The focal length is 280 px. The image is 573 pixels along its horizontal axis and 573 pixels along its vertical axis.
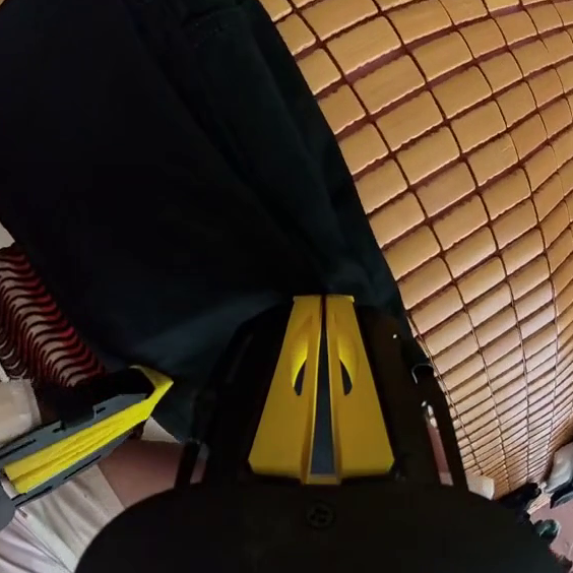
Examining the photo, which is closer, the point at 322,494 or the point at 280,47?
the point at 322,494

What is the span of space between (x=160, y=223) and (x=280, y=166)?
0.077m

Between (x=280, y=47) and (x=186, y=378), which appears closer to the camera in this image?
(x=280, y=47)

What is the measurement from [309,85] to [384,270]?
0.432 feet

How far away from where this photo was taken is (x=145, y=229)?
16.0 centimetres

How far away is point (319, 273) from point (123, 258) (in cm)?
12.6

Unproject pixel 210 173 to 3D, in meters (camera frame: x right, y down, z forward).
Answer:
(-0.043, -0.062, 0.148)

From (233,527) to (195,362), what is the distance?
0.166m

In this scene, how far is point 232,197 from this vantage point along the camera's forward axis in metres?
0.154

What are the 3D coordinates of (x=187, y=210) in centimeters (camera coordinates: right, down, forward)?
(-5.7, -4.3, 15.6)

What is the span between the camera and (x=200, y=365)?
7.81 inches

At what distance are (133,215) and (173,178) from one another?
3.4 centimetres

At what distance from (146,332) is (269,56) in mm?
190

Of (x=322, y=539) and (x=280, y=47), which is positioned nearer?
(x=322, y=539)

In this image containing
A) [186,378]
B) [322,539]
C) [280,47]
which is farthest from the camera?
[186,378]

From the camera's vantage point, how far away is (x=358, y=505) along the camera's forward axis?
43mm

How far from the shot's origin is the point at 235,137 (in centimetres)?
14.3

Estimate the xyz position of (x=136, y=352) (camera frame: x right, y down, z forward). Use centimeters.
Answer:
(-11.1, 4.7, 19.2)

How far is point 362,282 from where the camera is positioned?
188mm

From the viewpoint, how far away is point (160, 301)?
17.7 centimetres

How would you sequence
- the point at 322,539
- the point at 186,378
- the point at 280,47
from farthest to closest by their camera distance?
the point at 186,378 > the point at 280,47 > the point at 322,539

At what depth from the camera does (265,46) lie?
128 millimetres

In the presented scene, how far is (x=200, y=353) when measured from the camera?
0.194 meters
